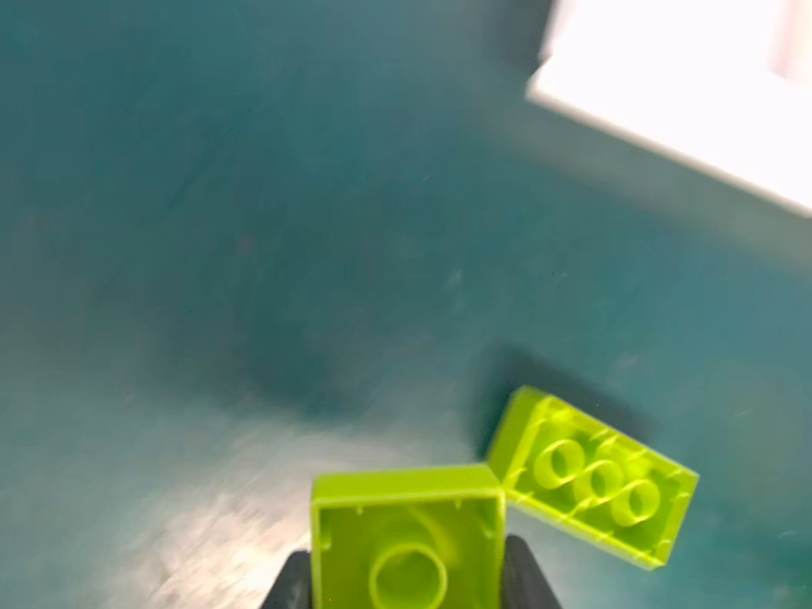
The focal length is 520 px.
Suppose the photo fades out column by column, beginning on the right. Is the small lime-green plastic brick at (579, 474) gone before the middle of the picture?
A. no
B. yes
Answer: B
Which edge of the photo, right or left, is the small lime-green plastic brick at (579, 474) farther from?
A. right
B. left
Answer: B
